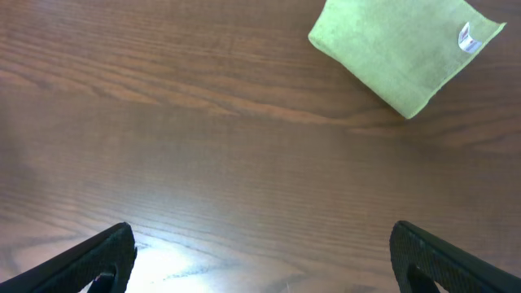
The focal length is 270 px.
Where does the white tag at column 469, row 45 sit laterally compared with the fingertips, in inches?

Looks like 10.7 inches to the right.

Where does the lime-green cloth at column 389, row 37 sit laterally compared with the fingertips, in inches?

Looks like 6.6 inches to the right.

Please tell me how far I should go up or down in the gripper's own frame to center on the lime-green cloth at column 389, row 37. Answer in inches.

Shift 2.2 inches up.

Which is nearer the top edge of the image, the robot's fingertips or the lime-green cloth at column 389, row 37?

The lime-green cloth at column 389, row 37 is nearer the top of the image than the robot's fingertips.

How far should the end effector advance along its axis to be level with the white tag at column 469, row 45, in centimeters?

29.3 centimeters.

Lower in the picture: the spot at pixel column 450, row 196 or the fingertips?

In the picture, the fingertips appear lower than the spot at pixel column 450, row 196.

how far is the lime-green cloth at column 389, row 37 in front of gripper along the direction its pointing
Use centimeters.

29.3 centimeters in the pointing direction.

